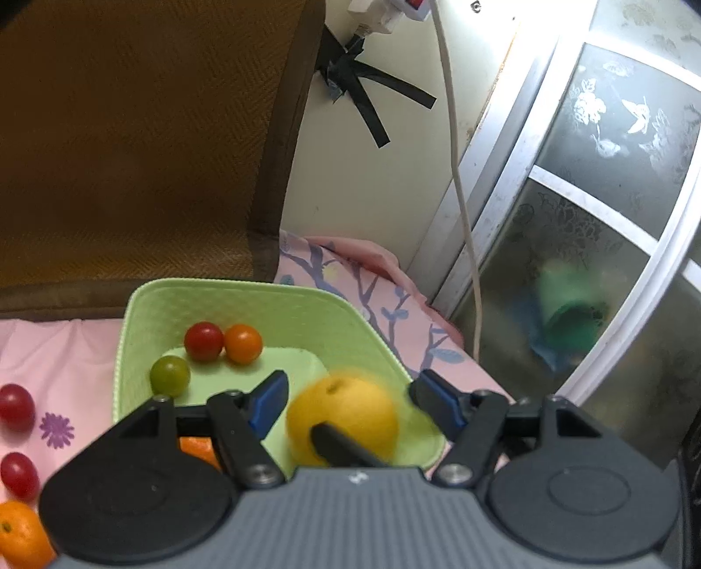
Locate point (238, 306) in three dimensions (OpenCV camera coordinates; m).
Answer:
(-0.091, 0.004, 0.237)

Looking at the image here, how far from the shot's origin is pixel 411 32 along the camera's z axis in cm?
28.2

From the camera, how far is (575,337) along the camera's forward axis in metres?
0.38

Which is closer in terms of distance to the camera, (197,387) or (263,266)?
(197,387)

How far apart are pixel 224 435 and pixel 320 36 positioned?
334 millimetres

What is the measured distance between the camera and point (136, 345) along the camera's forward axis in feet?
0.52

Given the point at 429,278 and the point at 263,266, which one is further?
the point at 429,278

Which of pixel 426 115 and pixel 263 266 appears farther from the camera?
pixel 426 115

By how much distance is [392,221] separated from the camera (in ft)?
1.50

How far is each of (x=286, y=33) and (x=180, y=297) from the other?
247 mm

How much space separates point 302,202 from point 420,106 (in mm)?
199

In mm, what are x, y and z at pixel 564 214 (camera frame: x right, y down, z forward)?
(291, -121, 379)

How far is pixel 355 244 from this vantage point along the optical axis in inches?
16.37

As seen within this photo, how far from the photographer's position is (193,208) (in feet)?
0.90

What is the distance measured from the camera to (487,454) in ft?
0.21

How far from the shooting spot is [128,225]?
0.797ft

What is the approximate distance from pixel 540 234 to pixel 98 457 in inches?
19.94

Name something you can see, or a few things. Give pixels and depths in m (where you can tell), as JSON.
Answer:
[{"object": "white cable", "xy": [456, 178]}, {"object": "green small fruit", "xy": [170, 375], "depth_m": 0.171}, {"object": "mandarin", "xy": [20, 534]}, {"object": "green basket", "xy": [246, 302], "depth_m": 0.239}, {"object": "big yellow citrus fruit", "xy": [346, 416], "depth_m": 0.157}, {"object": "brown woven mat", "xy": [132, 145], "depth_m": 0.205}]
